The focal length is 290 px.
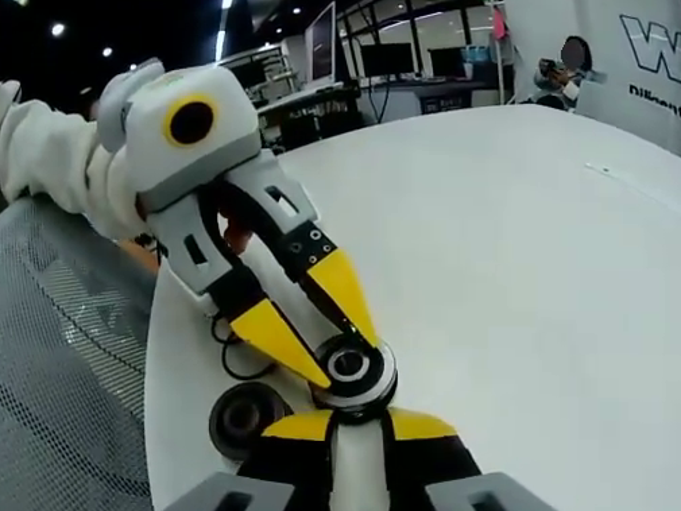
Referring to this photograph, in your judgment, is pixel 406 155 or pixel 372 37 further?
pixel 372 37

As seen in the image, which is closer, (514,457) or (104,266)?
(514,457)

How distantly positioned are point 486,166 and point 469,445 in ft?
1.070

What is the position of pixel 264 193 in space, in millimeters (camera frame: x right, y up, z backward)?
(-41, 34, -149)

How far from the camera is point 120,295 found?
22.2 cm

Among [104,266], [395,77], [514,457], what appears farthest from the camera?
[395,77]

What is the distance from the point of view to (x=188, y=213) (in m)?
0.138

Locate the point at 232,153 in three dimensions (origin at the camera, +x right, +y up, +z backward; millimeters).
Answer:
(-59, 57, -142)

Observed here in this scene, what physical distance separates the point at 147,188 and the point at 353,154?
1.236ft

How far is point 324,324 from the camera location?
6.74 inches

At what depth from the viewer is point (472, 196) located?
0.263m

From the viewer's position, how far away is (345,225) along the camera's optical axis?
262mm

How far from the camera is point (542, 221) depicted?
0.676 ft

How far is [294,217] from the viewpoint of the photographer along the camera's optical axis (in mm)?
143

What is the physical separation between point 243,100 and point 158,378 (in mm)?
186

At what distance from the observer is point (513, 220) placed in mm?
216

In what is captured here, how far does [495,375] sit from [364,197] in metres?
0.229

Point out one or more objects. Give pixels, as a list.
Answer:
- mesh chair (27,391)
